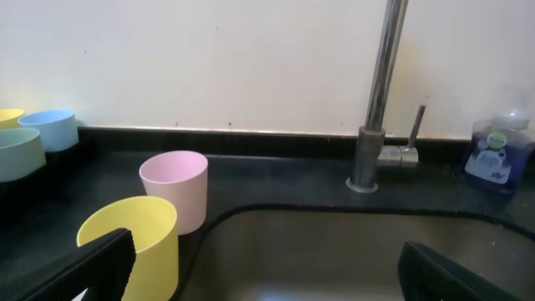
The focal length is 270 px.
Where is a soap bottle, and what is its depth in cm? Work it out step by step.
Position in the image: (502, 145)
Edges: (488, 189), (511, 109)
Span in pixels = sqrt((511 - 488)^2 + (189 - 109)^2) = 83 px
True span: about 12.3 cm
Distance = focal length * true span / span in pixels = 270 * 12.3 / 83 = 40.0 cm
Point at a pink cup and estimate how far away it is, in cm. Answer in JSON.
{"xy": [173, 172], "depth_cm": 34.8}
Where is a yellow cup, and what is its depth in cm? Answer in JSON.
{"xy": [144, 214], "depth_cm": 26.5}
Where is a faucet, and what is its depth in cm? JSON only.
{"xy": [374, 155], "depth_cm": 39.1}
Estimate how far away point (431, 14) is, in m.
0.41
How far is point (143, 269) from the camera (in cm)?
20.9
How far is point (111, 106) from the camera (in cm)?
50.3
